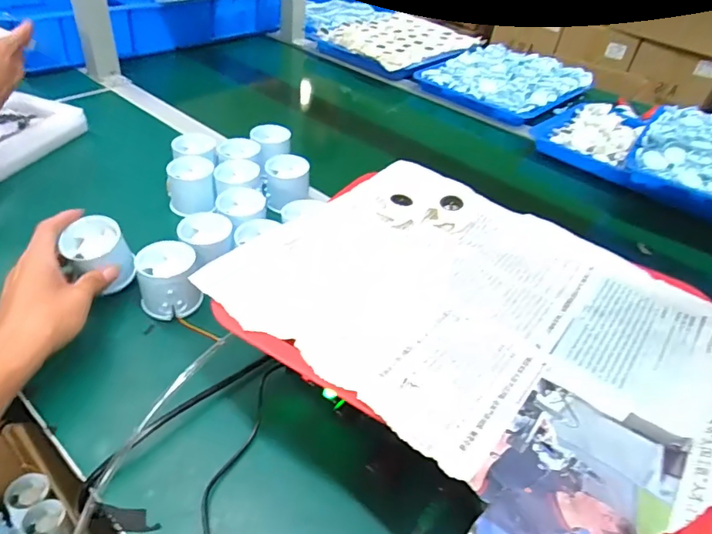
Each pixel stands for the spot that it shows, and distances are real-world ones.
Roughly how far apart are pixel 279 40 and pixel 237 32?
0.340ft

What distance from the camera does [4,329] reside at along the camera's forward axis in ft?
1.13

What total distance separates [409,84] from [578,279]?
689 mm

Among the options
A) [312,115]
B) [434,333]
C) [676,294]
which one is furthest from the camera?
[312,115]

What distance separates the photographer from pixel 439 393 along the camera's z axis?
31.6 centimetres

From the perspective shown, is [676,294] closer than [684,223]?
Yes

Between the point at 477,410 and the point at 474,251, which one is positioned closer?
the point at 477,410

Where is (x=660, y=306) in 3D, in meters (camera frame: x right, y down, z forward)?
(0.244, 0.032, 0.406)

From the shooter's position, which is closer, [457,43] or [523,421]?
[523,421]

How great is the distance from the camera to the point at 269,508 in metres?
0.34

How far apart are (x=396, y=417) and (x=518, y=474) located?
7.2 cm

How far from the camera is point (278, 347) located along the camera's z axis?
1.079ft

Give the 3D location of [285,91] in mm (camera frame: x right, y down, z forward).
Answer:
(-174, -429, 1213)

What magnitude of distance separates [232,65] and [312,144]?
291mm

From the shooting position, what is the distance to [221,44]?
3.531ft

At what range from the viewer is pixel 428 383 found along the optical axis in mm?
321

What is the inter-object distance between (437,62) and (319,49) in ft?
0.90

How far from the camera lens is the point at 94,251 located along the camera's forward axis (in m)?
0.45

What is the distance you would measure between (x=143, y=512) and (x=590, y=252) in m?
0.40

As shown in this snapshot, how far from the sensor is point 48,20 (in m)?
0.79

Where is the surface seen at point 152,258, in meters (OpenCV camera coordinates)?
(-0.185, -0.007, 0.448)

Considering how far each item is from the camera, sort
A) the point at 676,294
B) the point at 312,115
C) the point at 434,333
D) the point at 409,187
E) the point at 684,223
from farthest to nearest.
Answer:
the point at 312,115 > the point at 684,223 > the point at 409,187 > the point at 676,294 > the point at 434,333

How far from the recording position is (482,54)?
1.08 metres
